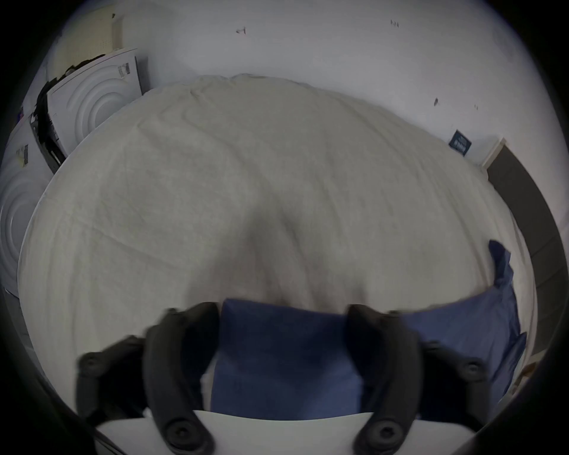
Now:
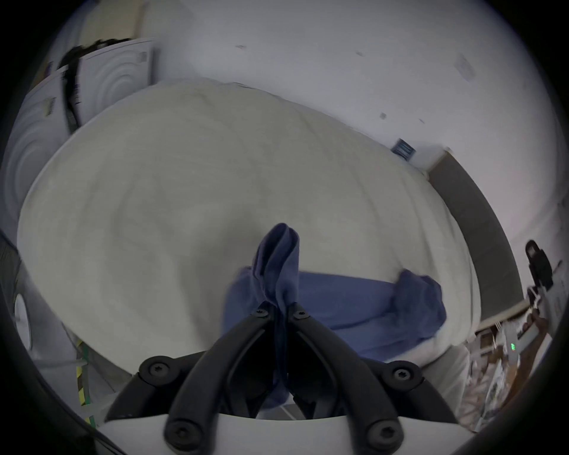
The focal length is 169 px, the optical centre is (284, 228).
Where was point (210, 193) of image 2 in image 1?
hidden
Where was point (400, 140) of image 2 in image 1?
[457, 132]
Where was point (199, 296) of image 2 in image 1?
out of view
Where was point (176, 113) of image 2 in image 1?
[149, 128]
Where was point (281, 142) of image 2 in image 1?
[342, 155]
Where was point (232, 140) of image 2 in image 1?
[240, 166]
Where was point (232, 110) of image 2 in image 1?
[241, 106]
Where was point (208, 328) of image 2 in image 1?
out of view
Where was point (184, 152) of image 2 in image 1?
[136, 221]
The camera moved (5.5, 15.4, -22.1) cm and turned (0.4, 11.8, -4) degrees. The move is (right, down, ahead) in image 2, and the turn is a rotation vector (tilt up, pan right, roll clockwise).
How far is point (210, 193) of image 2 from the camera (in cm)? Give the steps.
Same point in image 1: hidden, so can't triangulate
Depth ~ 28.4 cm
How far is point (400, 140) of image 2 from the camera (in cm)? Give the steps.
Same point in image 1: (457, 132)
Lens distortion: too large to triangulate
Depth ~ 91.1 cm
